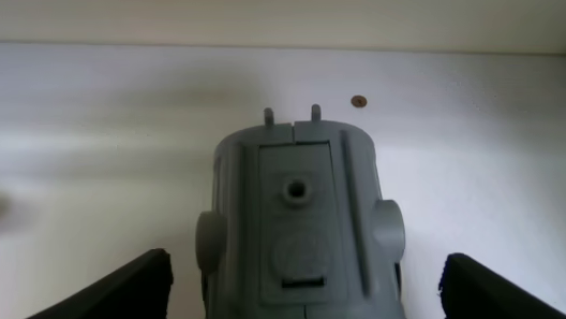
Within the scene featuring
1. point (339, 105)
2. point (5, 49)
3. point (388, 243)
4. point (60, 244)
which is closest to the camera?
point (388, 243)

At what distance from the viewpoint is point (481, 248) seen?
0.441ft

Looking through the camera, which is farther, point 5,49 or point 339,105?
point 5,49

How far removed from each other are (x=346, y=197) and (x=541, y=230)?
11.1cm

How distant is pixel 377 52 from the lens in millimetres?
187

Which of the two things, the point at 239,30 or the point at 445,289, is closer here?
the point at 445,289

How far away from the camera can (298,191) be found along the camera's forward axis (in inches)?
3.04

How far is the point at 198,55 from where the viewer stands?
0.629 feet

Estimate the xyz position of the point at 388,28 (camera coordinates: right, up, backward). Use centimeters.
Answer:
(5.4, 6.6, -17.7)

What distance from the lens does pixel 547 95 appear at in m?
0.169

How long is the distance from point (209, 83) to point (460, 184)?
5.10 inches

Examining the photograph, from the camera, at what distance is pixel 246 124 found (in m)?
0.168

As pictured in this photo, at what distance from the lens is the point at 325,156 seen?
81mm

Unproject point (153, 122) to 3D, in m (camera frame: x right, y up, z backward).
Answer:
(-0.063, 0.018, -0.170)

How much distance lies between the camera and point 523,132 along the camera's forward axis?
159mm

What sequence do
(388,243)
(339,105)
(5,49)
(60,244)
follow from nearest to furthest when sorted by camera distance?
1. (388,243)
2. (60,244)
3. (339,105)
4. (5,49)

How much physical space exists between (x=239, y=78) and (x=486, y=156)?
0.406 ft

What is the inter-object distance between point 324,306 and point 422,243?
0.286ft

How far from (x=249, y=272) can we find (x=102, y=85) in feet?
0.519

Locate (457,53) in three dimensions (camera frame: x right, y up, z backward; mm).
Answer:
(93, 56, -185)

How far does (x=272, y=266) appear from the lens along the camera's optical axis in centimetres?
6.8

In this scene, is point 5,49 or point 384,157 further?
point 5,49

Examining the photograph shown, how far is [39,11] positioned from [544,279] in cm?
26.5
